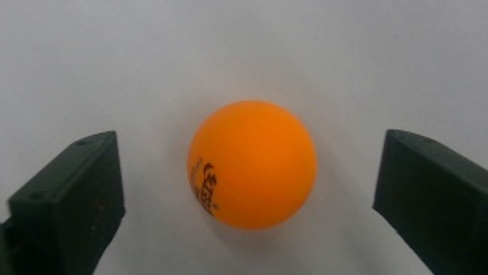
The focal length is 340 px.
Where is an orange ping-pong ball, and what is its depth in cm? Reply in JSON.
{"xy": [251, 163], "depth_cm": 9.3}
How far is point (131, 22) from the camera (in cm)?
13.2
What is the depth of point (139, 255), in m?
0.129
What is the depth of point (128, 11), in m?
0.132
